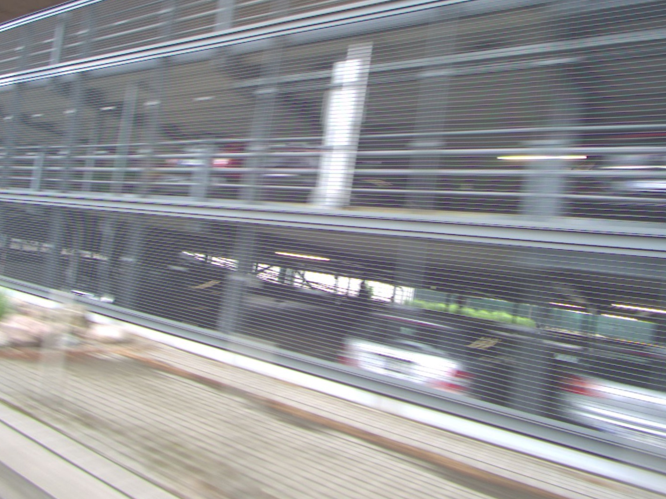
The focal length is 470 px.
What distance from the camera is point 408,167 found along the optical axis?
18.2 ft

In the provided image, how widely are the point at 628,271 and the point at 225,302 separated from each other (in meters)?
4.84

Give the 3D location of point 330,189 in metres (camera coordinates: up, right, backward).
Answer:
(0.74, -0.03, -6.02)

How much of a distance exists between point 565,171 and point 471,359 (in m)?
2.44

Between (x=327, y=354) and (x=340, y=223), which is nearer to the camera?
(x=340, y=223)

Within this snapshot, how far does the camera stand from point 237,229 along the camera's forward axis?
819 cm

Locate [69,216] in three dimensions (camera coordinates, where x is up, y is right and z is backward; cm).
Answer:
(72, -604, -1060)

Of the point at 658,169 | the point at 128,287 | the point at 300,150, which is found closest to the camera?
the point at 658,169

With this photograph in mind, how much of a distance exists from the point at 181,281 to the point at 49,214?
4225 mm

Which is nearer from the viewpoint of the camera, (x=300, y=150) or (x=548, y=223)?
(x=548, y=223)

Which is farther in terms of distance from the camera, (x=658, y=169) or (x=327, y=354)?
(x=327, y=354)

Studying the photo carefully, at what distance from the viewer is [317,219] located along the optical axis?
599cm

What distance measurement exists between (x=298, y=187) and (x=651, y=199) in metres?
4.09

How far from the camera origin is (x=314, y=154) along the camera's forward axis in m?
6.52

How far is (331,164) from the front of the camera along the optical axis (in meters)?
5.90

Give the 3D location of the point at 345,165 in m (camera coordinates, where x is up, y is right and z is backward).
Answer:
(1.00, 0.15, -5.88)

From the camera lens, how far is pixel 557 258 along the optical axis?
491 cm

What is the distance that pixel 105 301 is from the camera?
27.2 feet

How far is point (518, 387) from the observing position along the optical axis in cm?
879

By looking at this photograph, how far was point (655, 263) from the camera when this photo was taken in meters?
4.46

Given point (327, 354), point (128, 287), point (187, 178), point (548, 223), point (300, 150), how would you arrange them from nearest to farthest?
point (548, 223)
point (300, 150)
point (187, 178)
point (128, 287)
point (327, 354)

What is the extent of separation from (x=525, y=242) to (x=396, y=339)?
1714 millimetres

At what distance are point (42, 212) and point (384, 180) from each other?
796 centimetres
